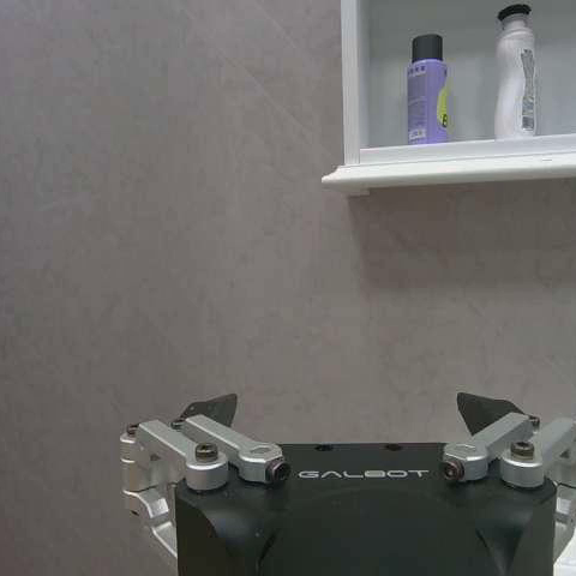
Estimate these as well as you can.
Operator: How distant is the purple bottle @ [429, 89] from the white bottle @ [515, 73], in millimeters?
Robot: 79
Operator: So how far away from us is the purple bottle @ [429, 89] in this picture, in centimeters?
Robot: 44.6
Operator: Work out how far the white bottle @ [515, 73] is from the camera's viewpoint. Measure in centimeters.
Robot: 43.2
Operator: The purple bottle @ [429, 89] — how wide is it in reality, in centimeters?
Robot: 3.4
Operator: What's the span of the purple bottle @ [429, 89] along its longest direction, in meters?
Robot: 0.101
